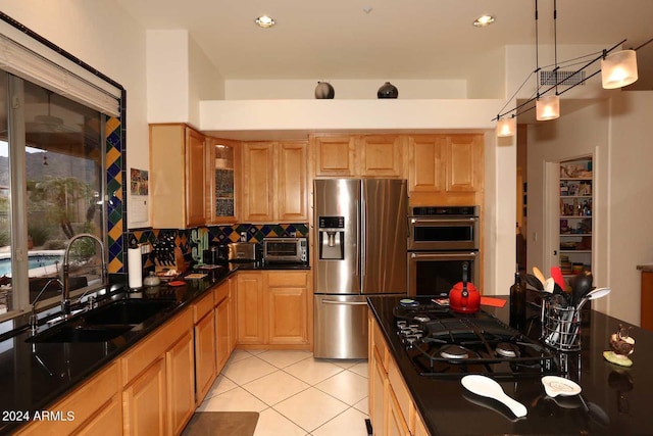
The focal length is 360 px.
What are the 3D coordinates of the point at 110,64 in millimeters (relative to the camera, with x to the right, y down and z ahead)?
(-1483, -1052, 2463)

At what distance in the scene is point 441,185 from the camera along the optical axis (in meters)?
3.54

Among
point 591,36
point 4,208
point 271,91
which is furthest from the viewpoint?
point 271,91

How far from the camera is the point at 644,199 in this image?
11.3 ft

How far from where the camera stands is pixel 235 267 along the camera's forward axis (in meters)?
3.57

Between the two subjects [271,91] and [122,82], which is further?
[271,91]

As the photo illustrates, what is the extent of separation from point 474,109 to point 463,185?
715 mm

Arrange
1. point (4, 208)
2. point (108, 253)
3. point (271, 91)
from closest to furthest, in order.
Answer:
point (4, 208) < point (108, 253) < point (271, 91)

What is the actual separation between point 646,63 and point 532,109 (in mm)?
1340

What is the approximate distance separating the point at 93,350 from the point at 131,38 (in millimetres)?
2340

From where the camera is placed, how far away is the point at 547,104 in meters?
1.91

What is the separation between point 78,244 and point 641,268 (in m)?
4.75

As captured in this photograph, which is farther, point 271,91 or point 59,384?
point 271,91

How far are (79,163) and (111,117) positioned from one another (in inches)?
17.5

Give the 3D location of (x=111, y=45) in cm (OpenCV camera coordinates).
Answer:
(-148, -119, 246)

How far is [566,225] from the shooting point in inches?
196

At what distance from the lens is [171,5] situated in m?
2.54

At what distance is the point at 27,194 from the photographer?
189 centimetres

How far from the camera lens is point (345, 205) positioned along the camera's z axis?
336 centimetres

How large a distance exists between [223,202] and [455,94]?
2.78 m

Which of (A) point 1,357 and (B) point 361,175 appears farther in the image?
(B) point 361,175

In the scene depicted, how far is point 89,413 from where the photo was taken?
4.32 feet

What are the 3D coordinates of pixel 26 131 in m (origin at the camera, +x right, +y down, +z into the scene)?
(-1.59, -0.46, 1.89)
